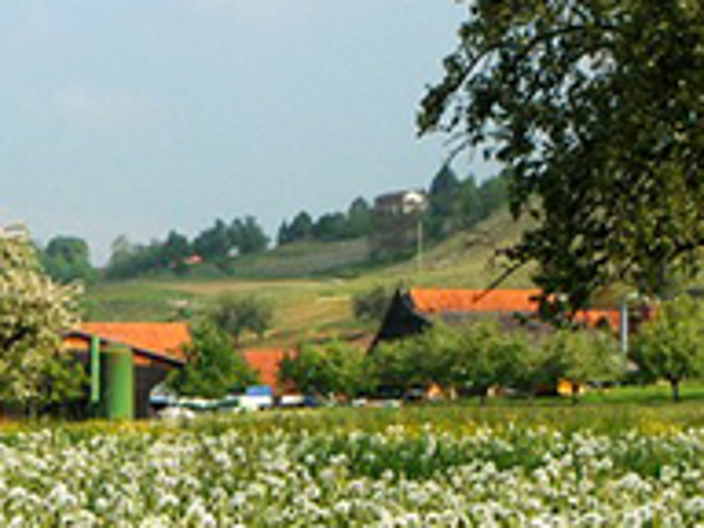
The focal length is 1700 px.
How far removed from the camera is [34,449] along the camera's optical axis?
1464 cm

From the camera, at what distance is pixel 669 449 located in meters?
13.5

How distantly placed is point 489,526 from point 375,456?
21.1 ft

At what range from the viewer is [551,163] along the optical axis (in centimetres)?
2977

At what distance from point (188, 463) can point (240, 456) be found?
1.90 ft

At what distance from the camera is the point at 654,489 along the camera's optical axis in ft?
33.7

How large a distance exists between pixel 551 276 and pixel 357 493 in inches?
784

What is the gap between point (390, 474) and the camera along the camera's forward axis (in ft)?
37.4

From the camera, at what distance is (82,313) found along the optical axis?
72.5 meters

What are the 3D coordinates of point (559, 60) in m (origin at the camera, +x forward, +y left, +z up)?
(29.88, -3.48, 3.46)

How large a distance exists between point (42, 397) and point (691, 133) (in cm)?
4498

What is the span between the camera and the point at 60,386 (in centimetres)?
6930

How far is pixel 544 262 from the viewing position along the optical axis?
29.6 metres

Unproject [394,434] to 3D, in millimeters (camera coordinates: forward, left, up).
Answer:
(16756, -398, -1665)

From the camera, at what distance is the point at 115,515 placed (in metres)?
7.66

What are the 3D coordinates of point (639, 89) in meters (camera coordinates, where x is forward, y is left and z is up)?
(28.27, -4.56, 2.78)
